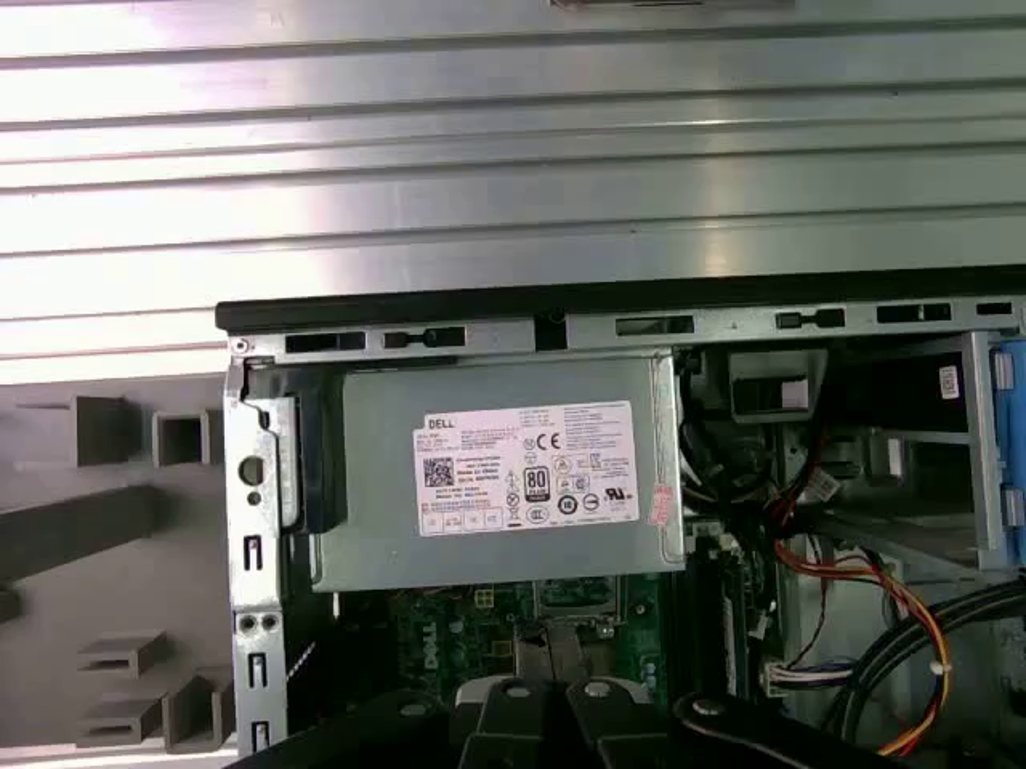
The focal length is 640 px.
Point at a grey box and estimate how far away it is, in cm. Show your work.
Position in the image: (375, 551)
Endpoints: (347, 479), (677, 459)
Apparent size = sqrt((677 - 347)^2 + (479 - 459)^2) = 331 px
Actual size: about 11.6 cm
Distance from the camera = focal length * actual size / apparent size = 640 * 11.6 / 331 = 22.4 cm
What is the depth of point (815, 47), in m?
0.395
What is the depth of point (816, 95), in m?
0.394
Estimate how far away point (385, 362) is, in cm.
21.9
